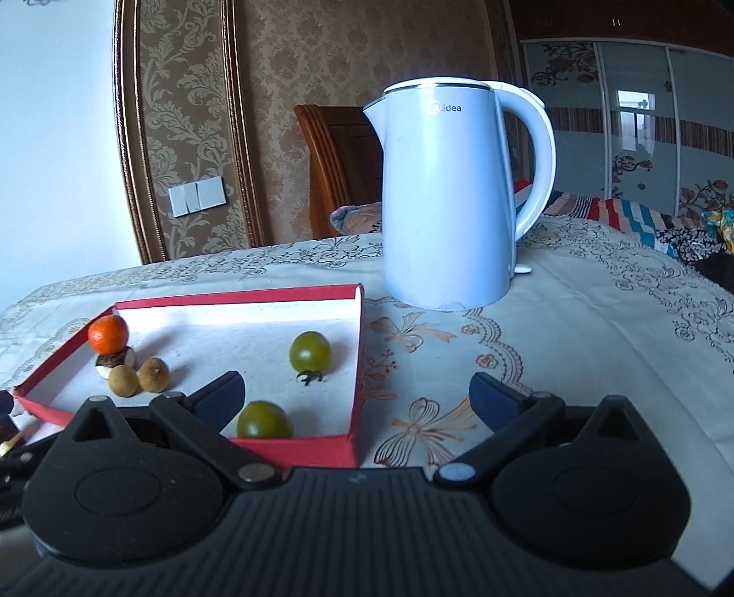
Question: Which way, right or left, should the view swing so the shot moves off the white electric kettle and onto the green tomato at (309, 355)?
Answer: left

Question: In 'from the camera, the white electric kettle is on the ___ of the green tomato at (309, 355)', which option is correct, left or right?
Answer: right

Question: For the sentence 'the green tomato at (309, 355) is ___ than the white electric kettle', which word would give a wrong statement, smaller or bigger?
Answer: bigger

